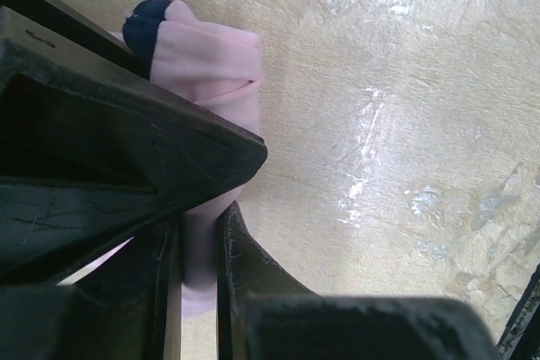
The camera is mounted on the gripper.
how much further forward from the fingertips to the pink fabric near (x=215, y=72)
(Unit: centimetres) Format: JSON
Answer: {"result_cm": 0.8}
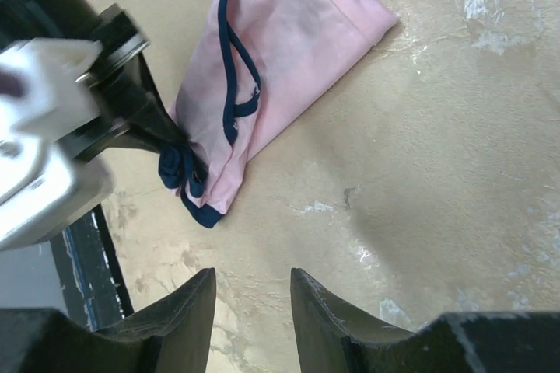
how much further forward from the fingertips to the underwear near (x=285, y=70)
(Unit: centimetres) Format: JSON
Answer: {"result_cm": 13.2}
